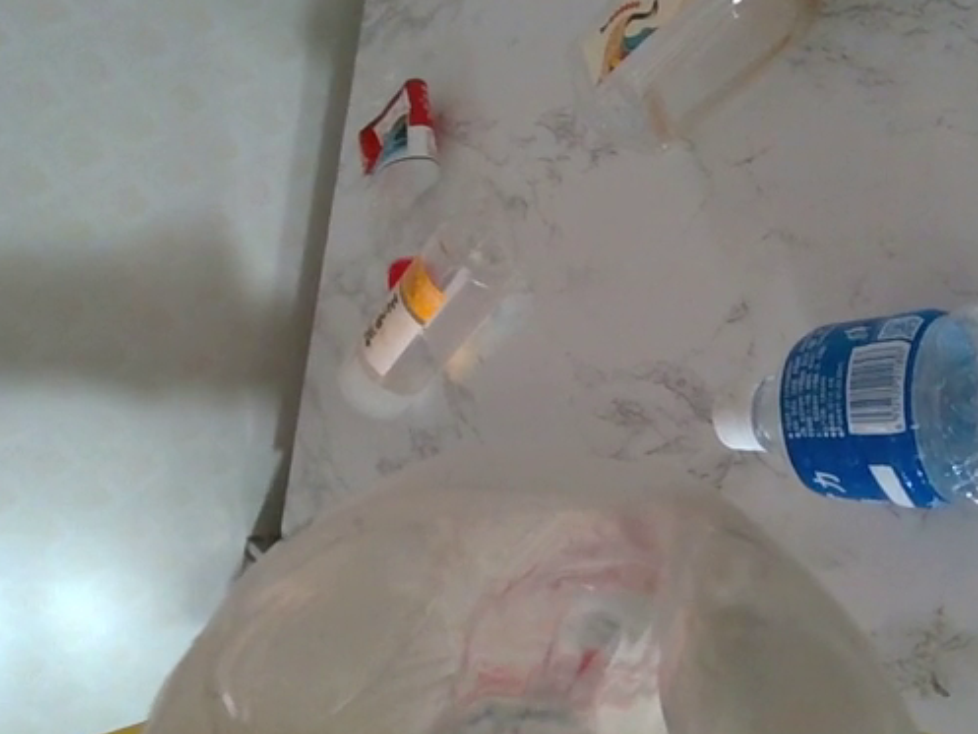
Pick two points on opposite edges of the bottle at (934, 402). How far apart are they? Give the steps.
Physical span ≈ 6.2 cm
Opposite edges: (934, 311), (934, 504)
Span in the image = 504 − 311 = 193 px
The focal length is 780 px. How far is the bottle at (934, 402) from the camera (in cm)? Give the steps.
Distance = focal length × physical span / span in the image = 780 × 6.2 / 193 = 25.1 cm
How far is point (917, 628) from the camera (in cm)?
28.7
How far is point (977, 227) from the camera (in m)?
0.279
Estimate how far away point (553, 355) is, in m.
0.456
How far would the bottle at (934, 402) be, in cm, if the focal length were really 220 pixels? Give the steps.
Distance = focal length × physical span / span in the image = 220 × 6.2 / 193 = 7.1 cm
